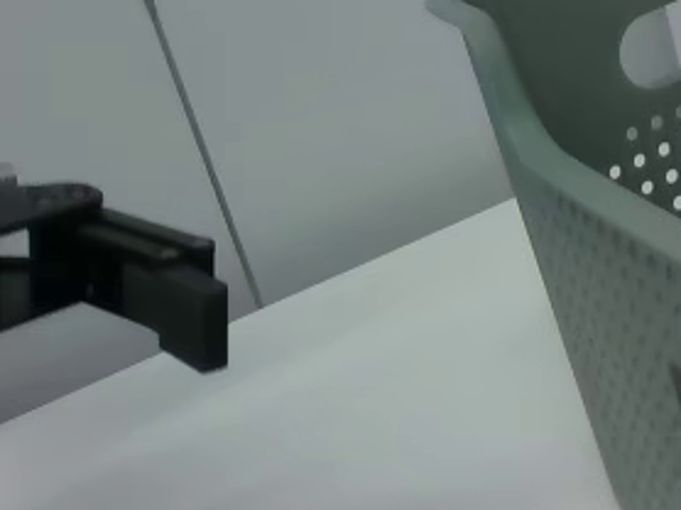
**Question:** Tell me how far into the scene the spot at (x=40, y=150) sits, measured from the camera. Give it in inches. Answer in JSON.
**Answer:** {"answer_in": 30.1}

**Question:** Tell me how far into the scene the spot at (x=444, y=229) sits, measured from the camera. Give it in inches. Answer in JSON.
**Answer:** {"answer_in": 31.7}

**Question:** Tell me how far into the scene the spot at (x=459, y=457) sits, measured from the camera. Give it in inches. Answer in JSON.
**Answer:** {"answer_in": 23.2}

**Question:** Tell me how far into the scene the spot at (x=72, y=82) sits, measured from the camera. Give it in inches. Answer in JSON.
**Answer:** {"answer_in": 29.9}

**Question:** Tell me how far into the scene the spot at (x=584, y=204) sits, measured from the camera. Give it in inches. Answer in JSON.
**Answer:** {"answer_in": 14.5}

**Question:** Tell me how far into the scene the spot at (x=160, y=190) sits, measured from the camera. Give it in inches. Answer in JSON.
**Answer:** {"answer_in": 31.1}

